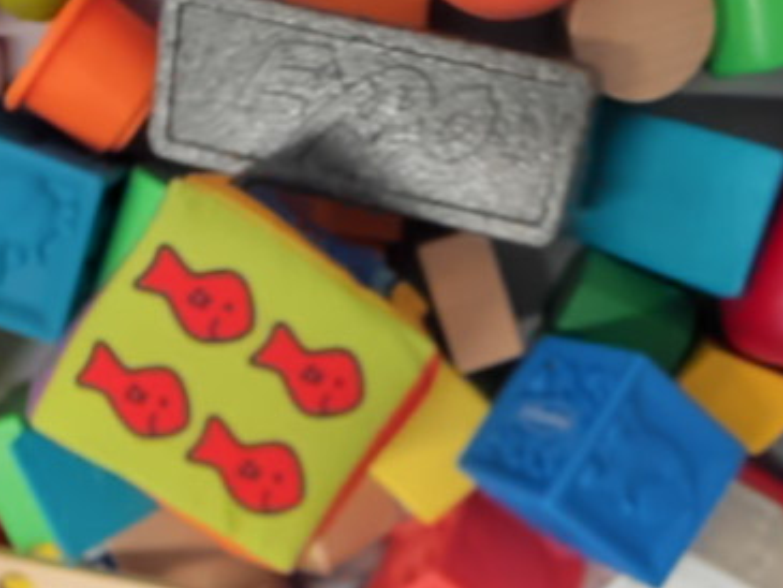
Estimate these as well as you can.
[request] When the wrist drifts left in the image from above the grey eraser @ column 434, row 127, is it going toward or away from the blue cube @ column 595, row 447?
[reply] away from
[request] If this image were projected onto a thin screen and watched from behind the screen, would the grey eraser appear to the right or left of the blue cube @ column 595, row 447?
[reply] right
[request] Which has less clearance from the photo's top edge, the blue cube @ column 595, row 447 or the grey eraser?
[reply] the grey eraser
